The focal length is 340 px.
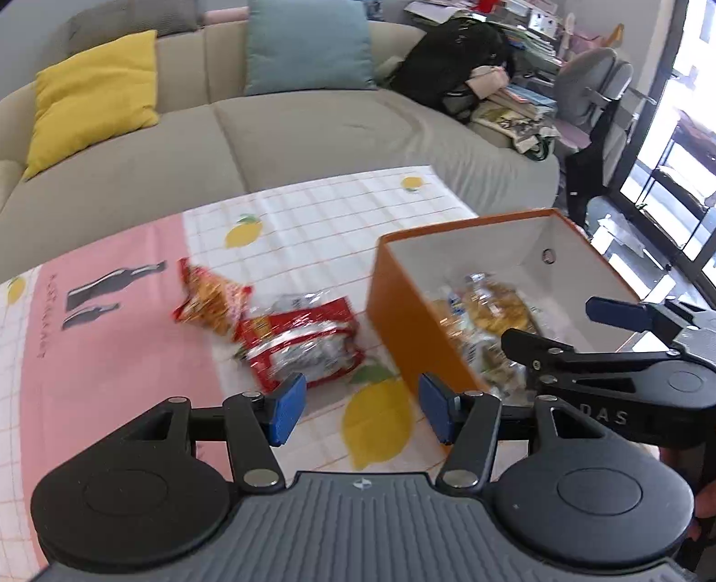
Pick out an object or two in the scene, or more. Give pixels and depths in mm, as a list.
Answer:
- orange box (397, 309): 325 mm
- beige sofa (278, 132): 727 mm
- orange-red packet (208, 298): 335 mm

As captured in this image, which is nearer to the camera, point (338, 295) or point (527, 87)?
point (338, 295)

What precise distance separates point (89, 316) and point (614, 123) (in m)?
1.602

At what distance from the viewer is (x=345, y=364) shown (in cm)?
32.6

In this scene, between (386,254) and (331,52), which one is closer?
(386,254)

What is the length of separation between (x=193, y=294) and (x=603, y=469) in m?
0.362

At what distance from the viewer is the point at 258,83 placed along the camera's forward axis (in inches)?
36.00

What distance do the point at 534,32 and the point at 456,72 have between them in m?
0.954

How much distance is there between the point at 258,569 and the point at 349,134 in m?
0.819

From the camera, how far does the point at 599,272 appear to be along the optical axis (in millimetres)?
377

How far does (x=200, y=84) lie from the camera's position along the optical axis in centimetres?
90.9

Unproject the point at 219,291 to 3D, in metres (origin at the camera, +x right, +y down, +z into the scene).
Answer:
(-0.150, 0.000, 0.347)

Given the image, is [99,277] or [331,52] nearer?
[99,277]

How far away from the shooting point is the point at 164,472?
5.4 centimetres

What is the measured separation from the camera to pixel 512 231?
421 millimetres

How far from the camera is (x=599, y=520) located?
0.125ft

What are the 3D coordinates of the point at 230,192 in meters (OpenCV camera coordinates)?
(-0.236, -0.183, 0.577)

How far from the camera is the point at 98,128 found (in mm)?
635
